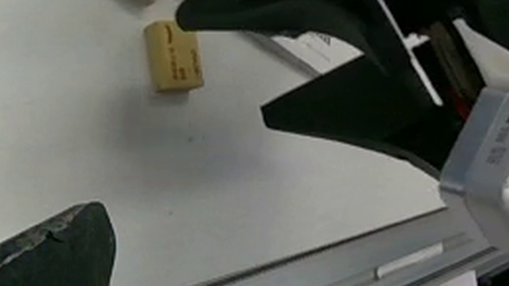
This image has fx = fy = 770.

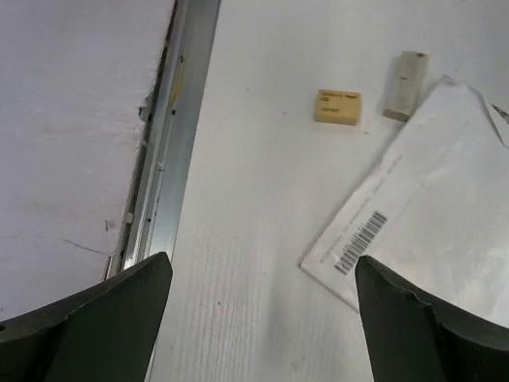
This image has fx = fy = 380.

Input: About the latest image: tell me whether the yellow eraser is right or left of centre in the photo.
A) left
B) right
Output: B
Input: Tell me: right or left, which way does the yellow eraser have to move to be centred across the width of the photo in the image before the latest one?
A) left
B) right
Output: B
